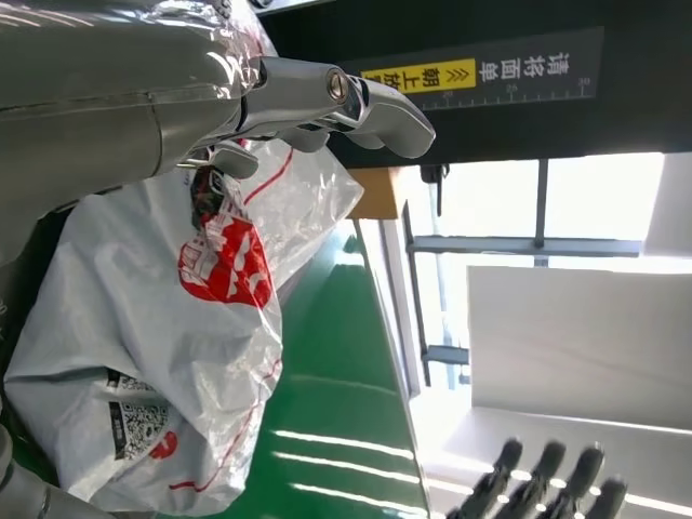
Q1. Can you tell how far the spot at (380, 198) is from the camera?
A1. 2 ft

Q2. depth from camera for the spot at (572, 420)
A2. 10 ft

Q3. Tell me the distance from the camera to the spot at (634, 400).
A3. 9 ft

Q4. Camera-to-spot at (691, 409) range?
A4. 9 ft

Q5. Which one is deeper in the image, the spot at (519, 401) or the spot at (619, 50)?
A5. the spot at (519, 401)

Q6. Based on this photo, what's the distance between the spot at (691, 409) and the spot at (634, 400)?
A6. 1 ft

